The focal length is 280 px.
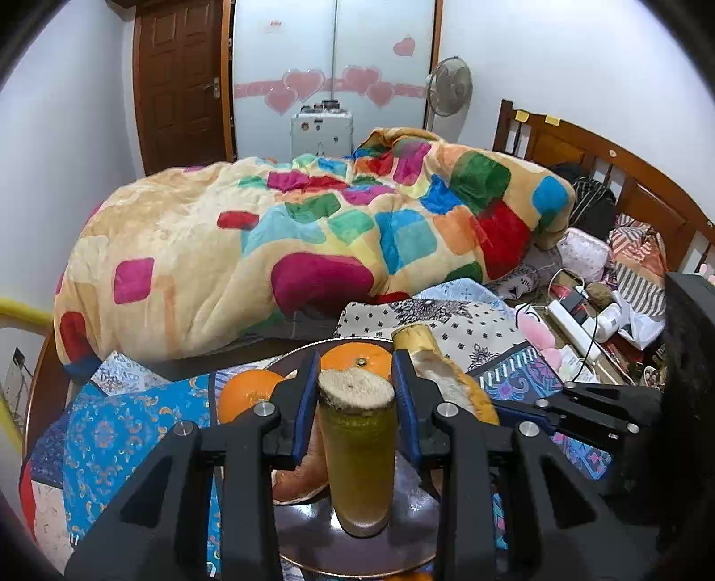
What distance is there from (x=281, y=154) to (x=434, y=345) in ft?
6.28

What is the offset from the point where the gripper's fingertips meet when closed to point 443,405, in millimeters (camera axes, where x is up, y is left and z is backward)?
(-4, -28, 49)

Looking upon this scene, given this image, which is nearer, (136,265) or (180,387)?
(180,387)

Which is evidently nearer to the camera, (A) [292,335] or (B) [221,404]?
(B) [221,404]

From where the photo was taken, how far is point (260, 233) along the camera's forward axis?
413mm

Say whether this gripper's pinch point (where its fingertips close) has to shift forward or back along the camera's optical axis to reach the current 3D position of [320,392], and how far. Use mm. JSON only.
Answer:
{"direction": "back", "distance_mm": 29}

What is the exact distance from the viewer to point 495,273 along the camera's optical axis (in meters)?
0.53

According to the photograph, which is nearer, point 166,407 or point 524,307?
point 166,407

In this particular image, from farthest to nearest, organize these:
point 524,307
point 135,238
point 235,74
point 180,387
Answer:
1. point 235,74
2. point 524,307
3. point 135,238
4. point 180,387

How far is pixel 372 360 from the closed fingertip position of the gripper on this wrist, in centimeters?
5.3

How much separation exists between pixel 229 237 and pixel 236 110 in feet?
5.21

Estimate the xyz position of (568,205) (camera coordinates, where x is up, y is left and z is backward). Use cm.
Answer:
(19.0, -48.3, -47.6)

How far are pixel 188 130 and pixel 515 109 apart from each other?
2.49 m

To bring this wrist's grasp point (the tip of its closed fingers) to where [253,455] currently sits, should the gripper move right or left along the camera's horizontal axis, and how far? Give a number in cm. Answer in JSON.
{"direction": "left", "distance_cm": 2.7}

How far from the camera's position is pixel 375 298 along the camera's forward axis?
45.1 centimetres

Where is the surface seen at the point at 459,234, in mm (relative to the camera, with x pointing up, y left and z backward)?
(105, -198, -510)

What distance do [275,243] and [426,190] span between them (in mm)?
478

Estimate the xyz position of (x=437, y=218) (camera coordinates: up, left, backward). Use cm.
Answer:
(14.4, -16.3, -54.1)

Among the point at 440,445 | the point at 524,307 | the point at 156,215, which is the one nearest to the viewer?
the point at 440,445

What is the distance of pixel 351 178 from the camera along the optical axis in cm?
85.7

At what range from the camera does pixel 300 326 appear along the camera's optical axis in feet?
1.49

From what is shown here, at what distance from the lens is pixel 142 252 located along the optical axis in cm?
38.8

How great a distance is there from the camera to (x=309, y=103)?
61.17 inches

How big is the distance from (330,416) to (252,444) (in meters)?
0.04

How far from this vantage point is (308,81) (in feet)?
4.76

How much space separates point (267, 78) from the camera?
135.5 centimetres

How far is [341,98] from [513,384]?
1996 millimetres
